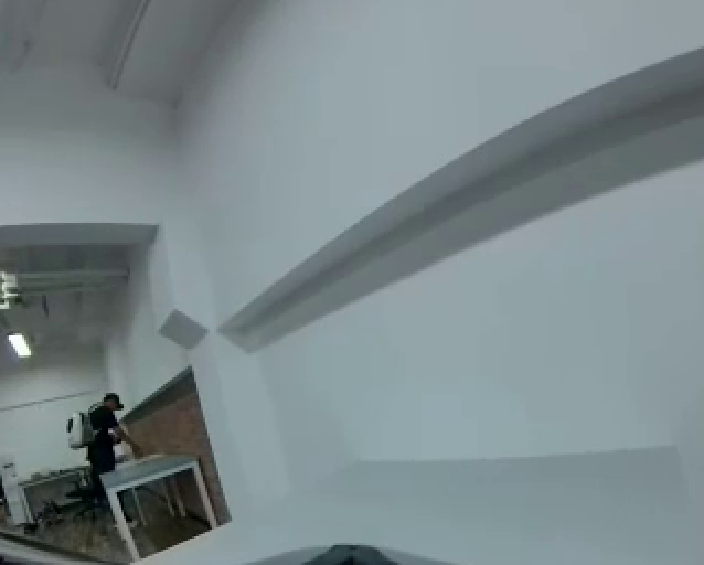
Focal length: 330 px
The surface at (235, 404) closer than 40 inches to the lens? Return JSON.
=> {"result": false}
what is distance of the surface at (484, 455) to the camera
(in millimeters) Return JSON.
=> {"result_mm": 803}
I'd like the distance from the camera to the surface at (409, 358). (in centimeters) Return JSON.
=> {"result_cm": 100.1}
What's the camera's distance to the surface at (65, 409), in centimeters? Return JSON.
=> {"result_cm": 430.3}
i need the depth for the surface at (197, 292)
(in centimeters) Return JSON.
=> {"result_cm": 167.2}
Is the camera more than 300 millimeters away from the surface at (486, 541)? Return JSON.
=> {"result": true}
